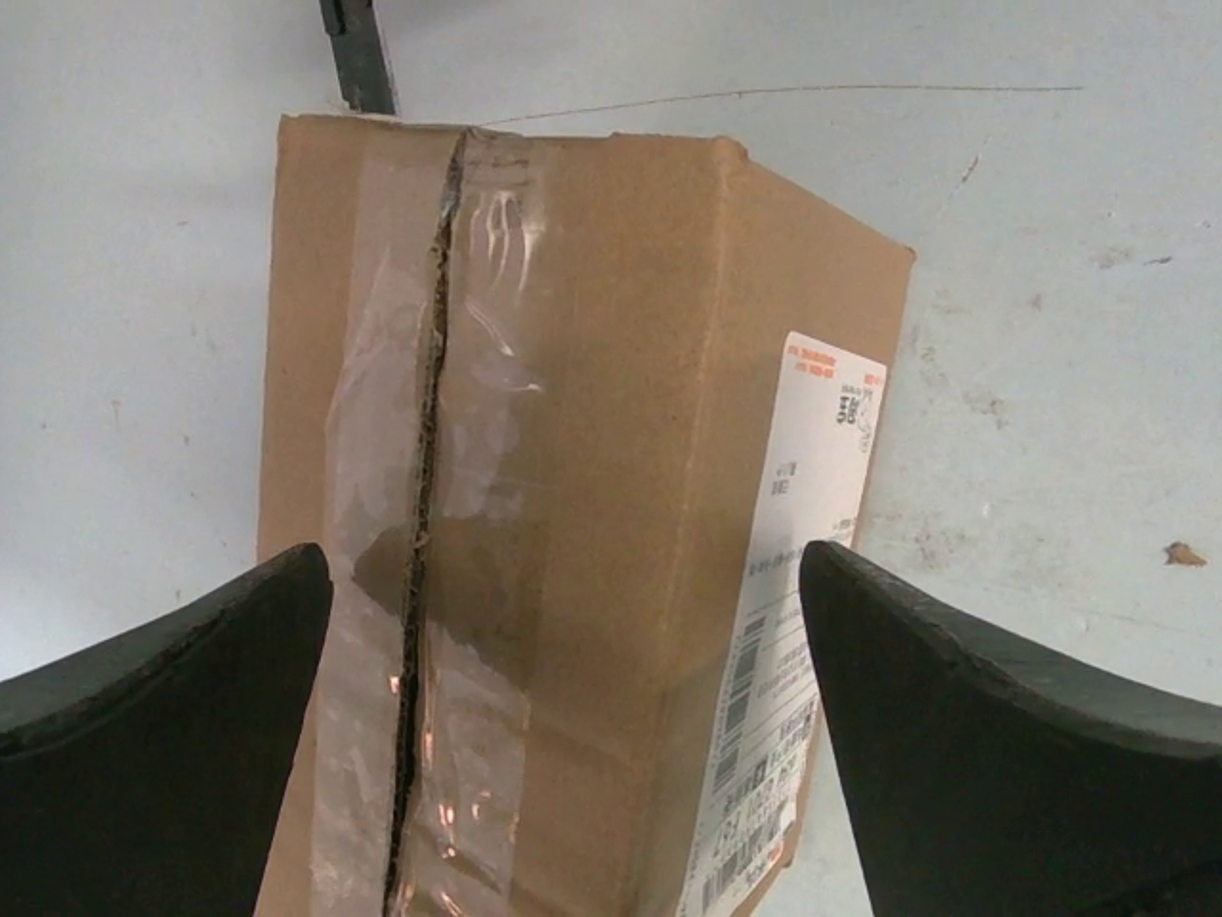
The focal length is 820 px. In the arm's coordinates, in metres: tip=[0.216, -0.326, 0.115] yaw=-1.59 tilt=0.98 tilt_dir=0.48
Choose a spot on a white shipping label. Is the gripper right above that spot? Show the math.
White shipping label: at (831, 383)
Spot straight below the gripper: (563, 557)
Offset right in the picture: about 0.035 m
Offset up in the picture: about 0.033 m
Picture right, in the arm's axes = (cos(yaw), sin(yaw)) = (cos(-1.59), sin(-1.59)) = (-0.019, -1.000)
Picture up, in the arm's axes = (-sin(yaw), cos(yaw)) = (1.000, -0.019)
Move = offset right * picture right + offset up * picture up = 0.035 * (-0.019, -1.000) + 0.033 * (1.000, -0.019) = (0.032, -0.036) m
Goal = tip + move = (0.216, -0.326) + (0.032, -0.036) = (0.248, -0.362) m
Length of the move = sqrt(0.032^2 + (-0.036)^2) = 0.048 m
Lined up (within 0.02 m)? 0.048 >= 0.02, so no
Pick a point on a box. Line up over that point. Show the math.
Box: at (585, 323)
Spot straight below the gripper: (563, 557)
Offset right in the picture: about 0.018 m
Offset up in the picture: about 0.039 m
Picture right, in the arm's axes = (cos(yaw), sin(yaw)) = (cos(-1.59), sin(-1.59)) = (-0.019, -1.000)
Picture up, in the arm's axes = (-sin(yaw), cos(yaw)) = (1.000, -0.019)
Move = offset right * picture right + offset up * picture up = 0.018 * (-0.019, -1.000) + 0.039 * (1.000, -0.019) = (0.039, -0.019) m
Goal = tip + move = (0.216, -0.326) + (0.039, -0.019) = (0.255, -0.345) m
Length of the move = sqrt(0.039^2 + (-0.019)^2) = 0.043 m
Lined up to begin with (within 0.02 m)? 0.043 >= 0.02, so no
